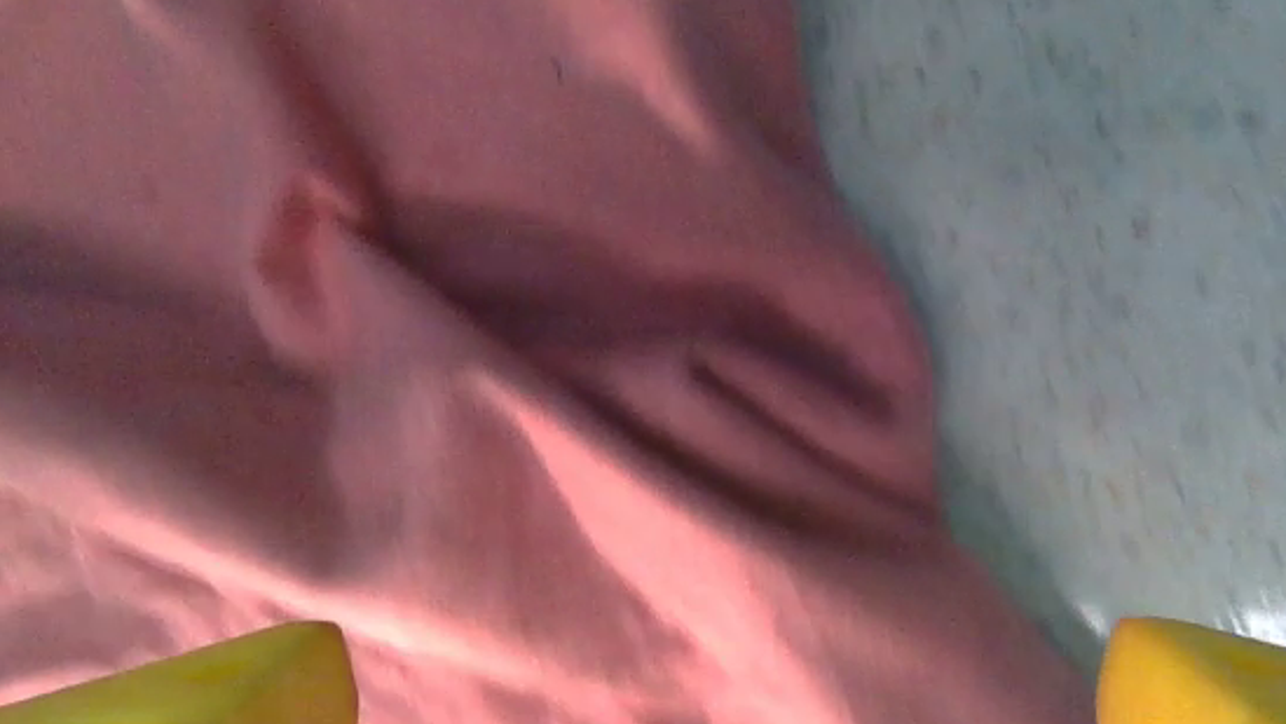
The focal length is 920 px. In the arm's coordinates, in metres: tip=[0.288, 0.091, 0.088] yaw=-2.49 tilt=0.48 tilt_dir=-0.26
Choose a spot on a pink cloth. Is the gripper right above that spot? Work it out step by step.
Pink cloth: pixel (422, 296)
Going straight down, the gripper lands at: (829, 514)
Error right in the picture ~ -0.074 m
Error up in the picture ~ 0.035 m
Picture right, in the arm's axes = (cos(yaw), sin(yaw)) = (cos(-2.49), sin(-2.49)) = (-0.795, -0.606)
Picture up, in the arm's axes = (-sin(yaw), cos(yaw)) = (0.606, -0.795)
Move = error right * picture right + error up * picture up = -0.074 * (-0.795, -0.606) + 0.035 * (0.606, -0.795) = (0.080, 0.017) m
Goal = tip + move = (0.288, 0.091) + (0.080, 0.017) = (0.368, 0.108) m
Length of the move = sqrt(0.080**2 + 0.017**2) = 0.082 m
Lined up (within 0.02 m)? 0.082 >= 0.02, so no
